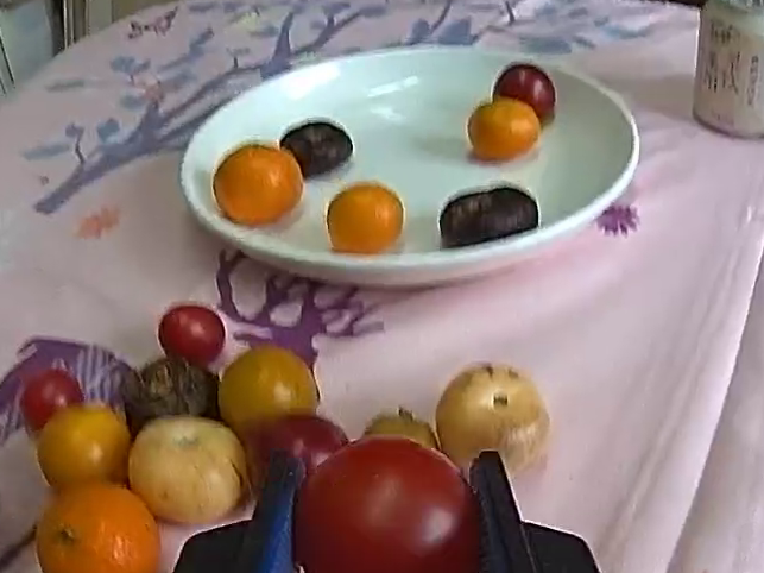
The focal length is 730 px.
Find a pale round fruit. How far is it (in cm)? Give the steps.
Pixel: (492, 403)
Edges: (435, 413), (548, 419)
Span in pixels = √((548 − 435)² + (419 − 413)²) = 113 px
Physical span ≈ 3.9 cm
Distance = focal length × physical span / span in pixels = 730 × 3.9 / 113 = 25.2 cm
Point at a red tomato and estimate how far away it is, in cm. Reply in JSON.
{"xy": [386, 516], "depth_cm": 10.2}
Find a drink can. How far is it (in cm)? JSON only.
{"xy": [743, 60], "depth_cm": 40.1}
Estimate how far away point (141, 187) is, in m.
0.453
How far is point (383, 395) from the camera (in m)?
0.294
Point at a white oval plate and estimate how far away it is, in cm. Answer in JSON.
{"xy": [406, 102], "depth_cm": 48.6}
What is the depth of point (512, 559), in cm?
8.4
